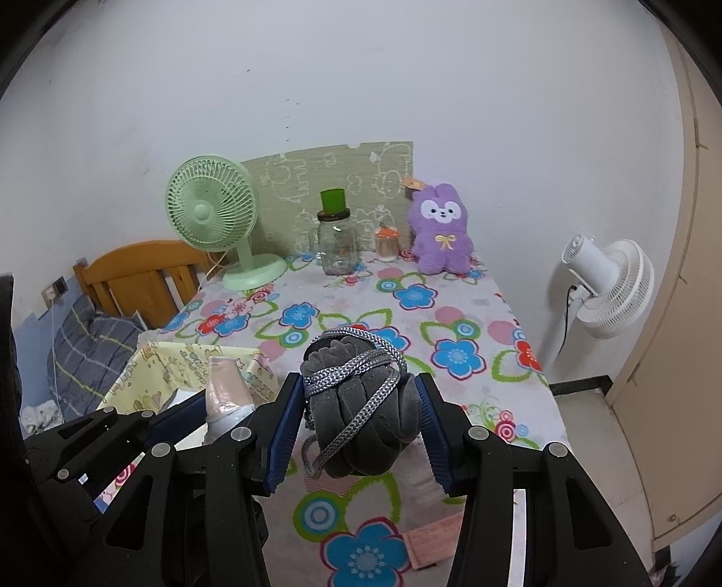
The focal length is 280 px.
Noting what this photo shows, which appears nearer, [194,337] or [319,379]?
[319,379]

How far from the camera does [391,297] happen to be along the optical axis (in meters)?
0.520

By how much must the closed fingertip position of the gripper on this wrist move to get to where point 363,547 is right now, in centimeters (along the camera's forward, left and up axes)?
(5.2, -0.3, -17.7)

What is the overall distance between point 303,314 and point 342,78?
1.796ft

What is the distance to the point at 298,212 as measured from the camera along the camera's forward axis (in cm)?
68.2

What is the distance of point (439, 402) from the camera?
93 millimetres

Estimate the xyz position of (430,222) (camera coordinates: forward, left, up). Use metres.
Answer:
(0.560, -0.153, 0.185)

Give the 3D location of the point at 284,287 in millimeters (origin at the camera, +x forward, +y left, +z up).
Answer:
(596, 163, 49)

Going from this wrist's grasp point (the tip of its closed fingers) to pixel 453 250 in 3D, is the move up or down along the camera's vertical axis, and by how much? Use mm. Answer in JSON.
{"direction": "up", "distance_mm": 161}

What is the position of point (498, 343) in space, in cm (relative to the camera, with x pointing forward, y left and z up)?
(38.5, -21.3, -5.2)

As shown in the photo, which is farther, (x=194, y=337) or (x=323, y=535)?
(x=194, y=337)

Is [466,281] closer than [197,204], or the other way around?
[197,204]

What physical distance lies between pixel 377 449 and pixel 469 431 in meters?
0.036

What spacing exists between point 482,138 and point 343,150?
13.37 inches

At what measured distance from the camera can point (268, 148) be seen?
58.8 centimetres

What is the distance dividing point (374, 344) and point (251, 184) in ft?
1.583

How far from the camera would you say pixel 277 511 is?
0.214 m

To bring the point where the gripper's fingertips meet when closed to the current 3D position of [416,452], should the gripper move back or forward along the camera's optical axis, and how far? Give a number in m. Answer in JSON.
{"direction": "forward", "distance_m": 0.133}

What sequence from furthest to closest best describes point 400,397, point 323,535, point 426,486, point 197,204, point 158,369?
point 197,204 → point 158,369 → point 426,486 → point 323,535 → point 400,397

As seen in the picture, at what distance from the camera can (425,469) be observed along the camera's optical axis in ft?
0.802

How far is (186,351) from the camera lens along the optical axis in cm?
29.3

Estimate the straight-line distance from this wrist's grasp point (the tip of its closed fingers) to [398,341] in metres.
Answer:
0.292

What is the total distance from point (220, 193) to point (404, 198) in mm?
424

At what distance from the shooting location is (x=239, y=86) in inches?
19.03

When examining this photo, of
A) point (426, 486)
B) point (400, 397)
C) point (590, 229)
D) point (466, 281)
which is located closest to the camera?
point (400, 397)

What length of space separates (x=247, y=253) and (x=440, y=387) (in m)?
0.531

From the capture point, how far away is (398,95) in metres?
0.495
